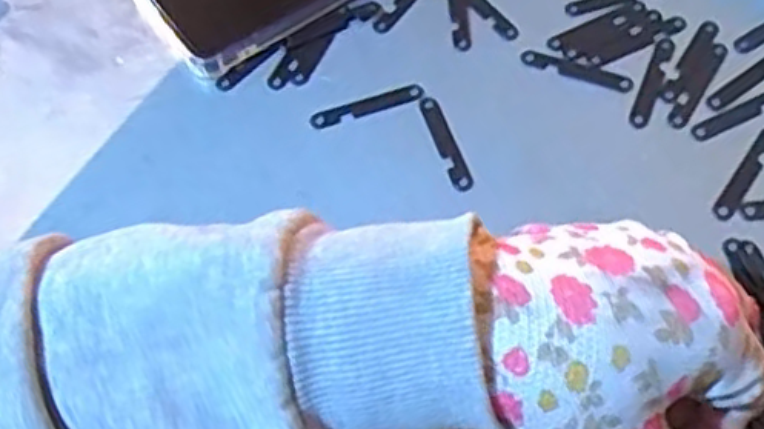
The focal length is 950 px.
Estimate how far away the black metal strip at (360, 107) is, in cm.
43.5
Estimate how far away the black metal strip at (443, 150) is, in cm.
42.3
